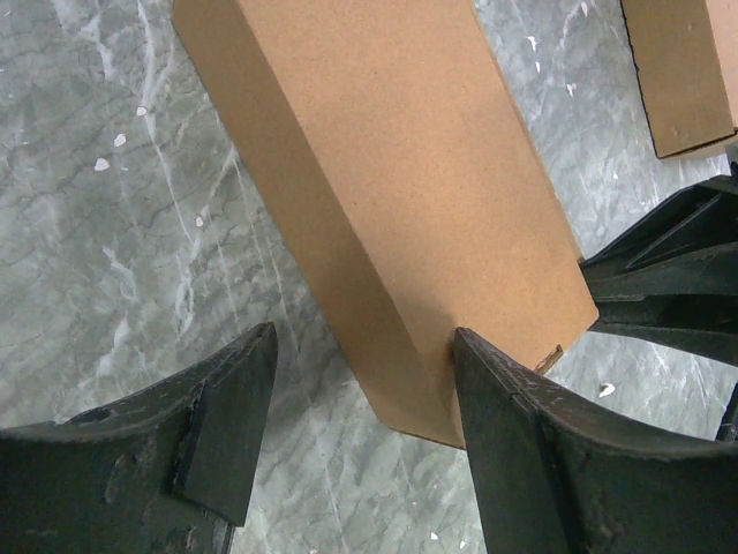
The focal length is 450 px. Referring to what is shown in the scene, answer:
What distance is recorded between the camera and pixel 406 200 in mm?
147

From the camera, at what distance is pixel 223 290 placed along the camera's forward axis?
0.538ft

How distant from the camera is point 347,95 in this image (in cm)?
13.9

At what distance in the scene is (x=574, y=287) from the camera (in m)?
0.18

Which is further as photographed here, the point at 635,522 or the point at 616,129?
the point at 616,129

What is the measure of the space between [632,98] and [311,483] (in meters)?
0.35

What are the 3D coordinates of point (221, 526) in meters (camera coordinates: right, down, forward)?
(-0.034, 0.058, 0.105)

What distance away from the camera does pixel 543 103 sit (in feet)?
0.91

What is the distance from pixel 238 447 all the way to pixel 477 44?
0.533 ft

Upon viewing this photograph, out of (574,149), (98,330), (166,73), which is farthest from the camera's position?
(574,149)

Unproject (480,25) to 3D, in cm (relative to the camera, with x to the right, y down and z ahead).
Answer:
(4.3, -9.8, 17.3)

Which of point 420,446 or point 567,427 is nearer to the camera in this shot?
point 567,427

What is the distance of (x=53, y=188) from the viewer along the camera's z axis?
5.55 inches

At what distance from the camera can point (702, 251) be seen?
0.514 ft

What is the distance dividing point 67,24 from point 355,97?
100 mm

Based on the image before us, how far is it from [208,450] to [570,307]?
148 millimetres

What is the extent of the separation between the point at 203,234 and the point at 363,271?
0.06 metres

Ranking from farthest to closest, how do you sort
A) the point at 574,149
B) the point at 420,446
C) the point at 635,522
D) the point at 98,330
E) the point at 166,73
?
the point at 574,149, the point at 420,446, the point at 166,73, the point at 98,330, the point at 635,522

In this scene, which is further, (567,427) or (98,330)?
(98,330)

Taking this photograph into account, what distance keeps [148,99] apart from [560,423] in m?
0.16

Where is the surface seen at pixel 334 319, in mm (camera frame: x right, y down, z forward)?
(-13, 15, 177)

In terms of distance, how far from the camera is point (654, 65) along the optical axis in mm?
335

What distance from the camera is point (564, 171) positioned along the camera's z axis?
11.04 inches
